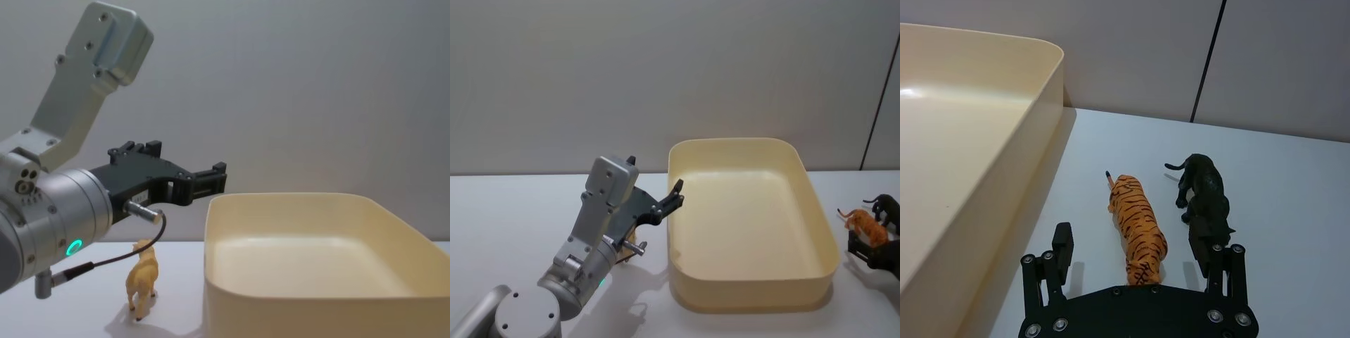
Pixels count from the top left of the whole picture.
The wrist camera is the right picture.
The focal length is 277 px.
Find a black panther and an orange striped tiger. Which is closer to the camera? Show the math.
Black panther: pixel (1206, 193), depth ≈ 20.4 cm
Orange striped tiger: pixel (1136, 227), depth ≈ 17.5 cm
Compare the depths: 17.5 < 20.4
Answer: orange striped tiger
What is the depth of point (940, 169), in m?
0.27
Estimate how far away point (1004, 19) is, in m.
0.32
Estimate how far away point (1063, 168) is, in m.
0.28
